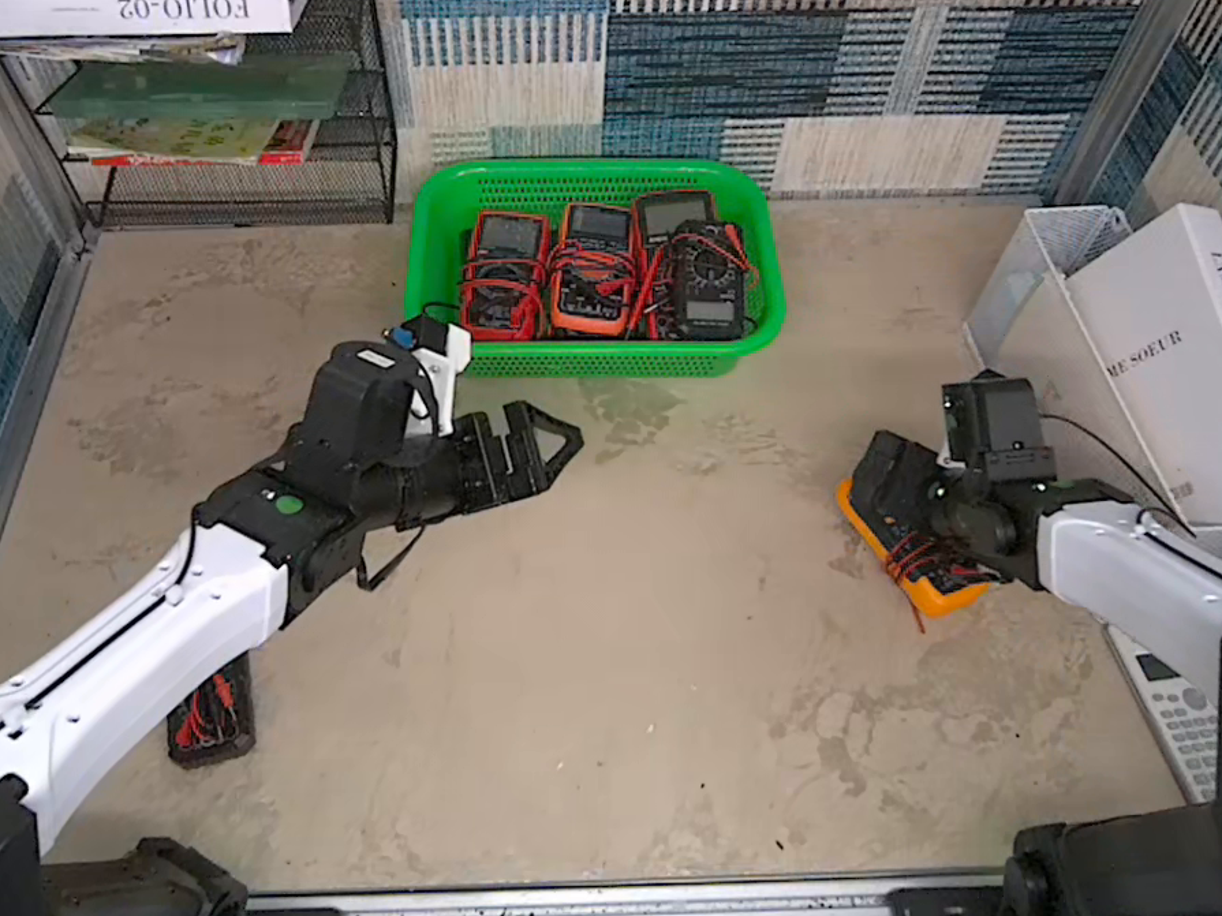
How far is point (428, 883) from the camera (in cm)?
79.0
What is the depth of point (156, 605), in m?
0.522
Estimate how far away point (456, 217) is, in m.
1.123
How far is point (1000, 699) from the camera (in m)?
0.873
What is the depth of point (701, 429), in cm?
104.0
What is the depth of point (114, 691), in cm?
47.8
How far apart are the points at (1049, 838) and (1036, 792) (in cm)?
17.6
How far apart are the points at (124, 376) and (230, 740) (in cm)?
42.8
